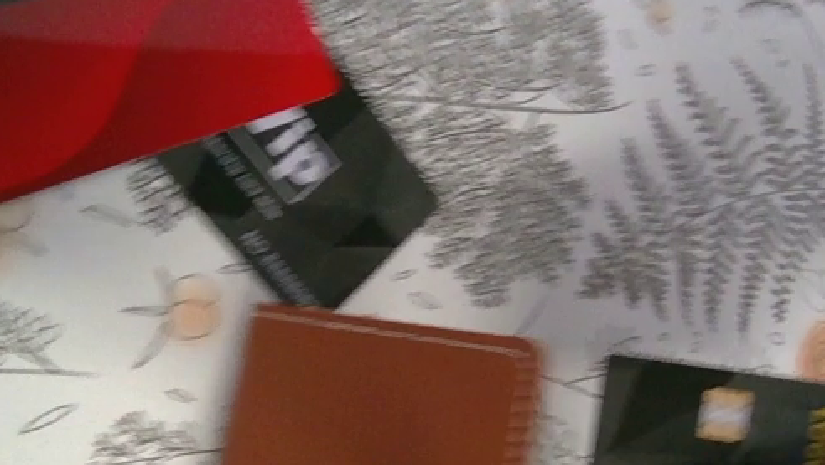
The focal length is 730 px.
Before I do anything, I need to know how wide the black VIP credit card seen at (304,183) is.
About 5.1 centimeters, judging by the image.

